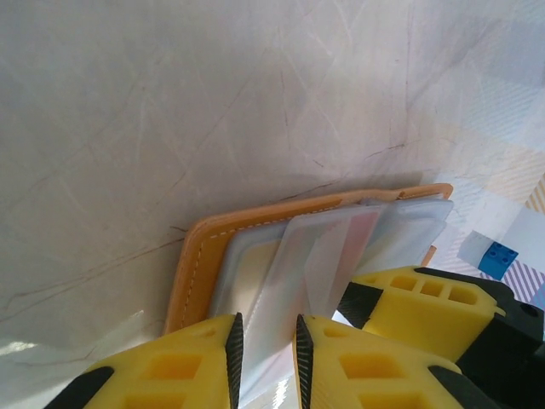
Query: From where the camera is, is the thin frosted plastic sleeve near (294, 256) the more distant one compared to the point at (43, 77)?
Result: yes
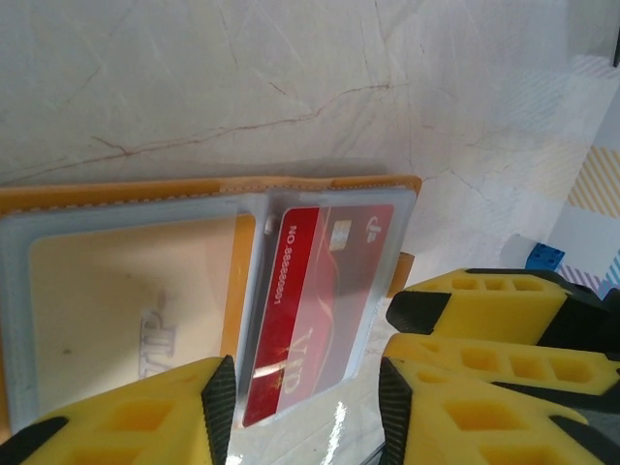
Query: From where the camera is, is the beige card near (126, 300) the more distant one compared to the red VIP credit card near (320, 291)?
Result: no
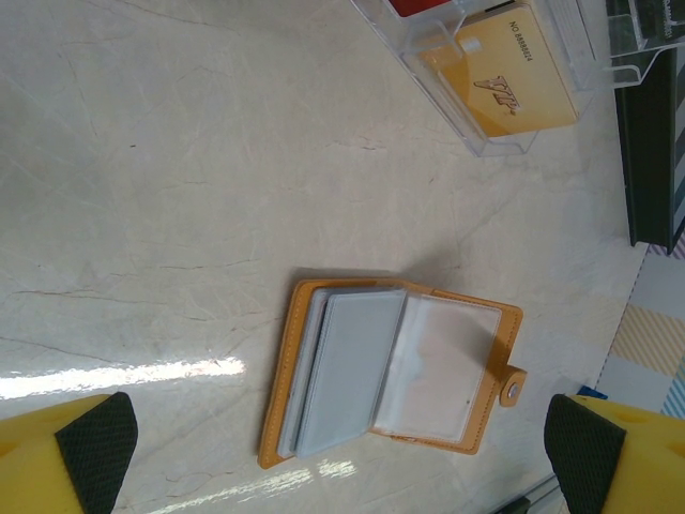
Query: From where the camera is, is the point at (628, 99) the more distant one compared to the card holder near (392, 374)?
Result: yes
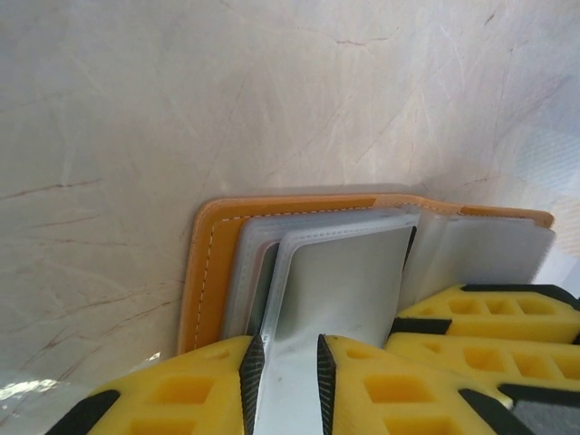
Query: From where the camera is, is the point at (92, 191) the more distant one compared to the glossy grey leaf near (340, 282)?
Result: no
